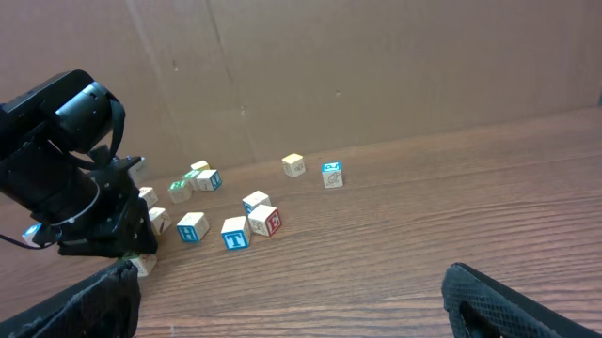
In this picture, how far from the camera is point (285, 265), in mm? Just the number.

360

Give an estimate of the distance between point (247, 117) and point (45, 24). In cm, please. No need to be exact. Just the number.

41

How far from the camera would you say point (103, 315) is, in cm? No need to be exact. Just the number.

8

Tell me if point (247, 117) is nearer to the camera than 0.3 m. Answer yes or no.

no

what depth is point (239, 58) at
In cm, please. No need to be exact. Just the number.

56

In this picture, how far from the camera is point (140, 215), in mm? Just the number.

366

